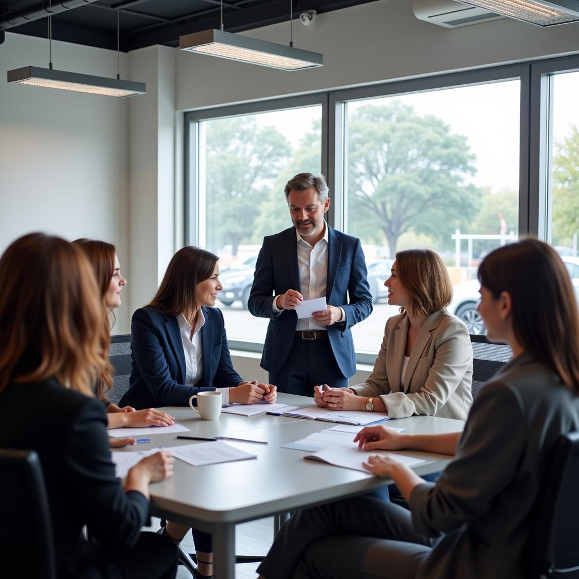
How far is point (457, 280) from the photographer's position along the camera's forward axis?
482 centimetres

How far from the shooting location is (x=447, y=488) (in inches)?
66.4

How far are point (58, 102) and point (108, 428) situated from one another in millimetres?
4167

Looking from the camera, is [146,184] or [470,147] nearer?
[470,147]

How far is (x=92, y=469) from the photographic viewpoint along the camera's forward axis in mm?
1556

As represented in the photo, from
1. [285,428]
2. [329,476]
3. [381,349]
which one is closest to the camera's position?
[329,476]

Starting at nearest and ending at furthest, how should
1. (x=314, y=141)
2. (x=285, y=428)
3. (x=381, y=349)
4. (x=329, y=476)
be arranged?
(x=329, y=476) → (x=285, y=428) → (x=381, y=349) → (x=314, y=141)

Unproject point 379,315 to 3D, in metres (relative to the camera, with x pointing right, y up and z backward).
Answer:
(0.61, -0.17, -5.22)

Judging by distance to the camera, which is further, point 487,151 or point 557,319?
point 487,151

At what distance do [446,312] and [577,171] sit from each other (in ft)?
5.88

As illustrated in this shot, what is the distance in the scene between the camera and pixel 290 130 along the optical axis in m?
5.72

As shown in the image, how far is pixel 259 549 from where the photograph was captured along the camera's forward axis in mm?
3555

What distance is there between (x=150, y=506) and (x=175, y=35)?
4.88m

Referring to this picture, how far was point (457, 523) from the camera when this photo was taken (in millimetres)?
1693

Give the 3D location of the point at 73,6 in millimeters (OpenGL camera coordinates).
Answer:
(-1322, 1735, -4727)

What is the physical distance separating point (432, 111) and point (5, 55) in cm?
312

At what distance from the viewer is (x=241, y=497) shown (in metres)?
1.75

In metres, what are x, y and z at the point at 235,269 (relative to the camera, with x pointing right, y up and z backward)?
(-0.43, 0.16, -6.11)

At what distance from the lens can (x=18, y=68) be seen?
5.61m

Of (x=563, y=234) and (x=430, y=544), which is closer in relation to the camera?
(x=430, y=544)

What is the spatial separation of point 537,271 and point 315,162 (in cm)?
401

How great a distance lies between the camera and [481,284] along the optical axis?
1.77 m

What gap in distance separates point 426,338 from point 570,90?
2143mm
